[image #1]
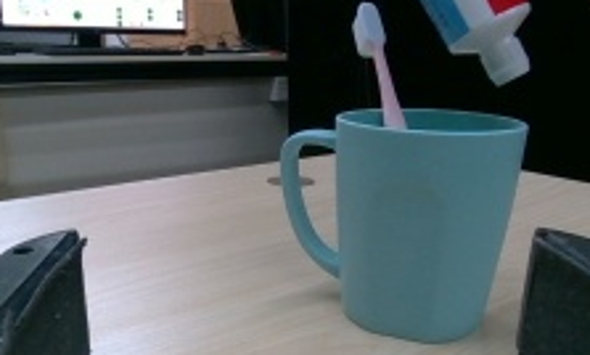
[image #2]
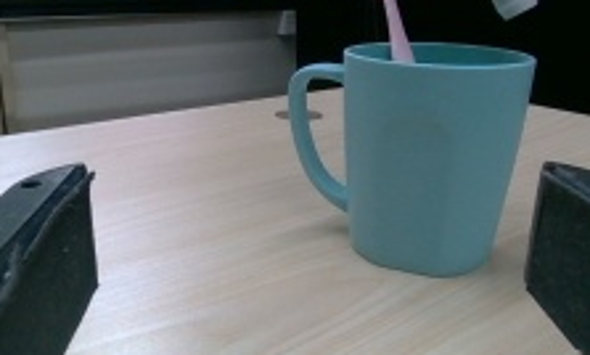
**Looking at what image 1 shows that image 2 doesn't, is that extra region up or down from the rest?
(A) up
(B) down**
A

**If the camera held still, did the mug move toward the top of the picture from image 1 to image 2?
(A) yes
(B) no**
A

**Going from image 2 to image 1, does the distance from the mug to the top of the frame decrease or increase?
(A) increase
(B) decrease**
A

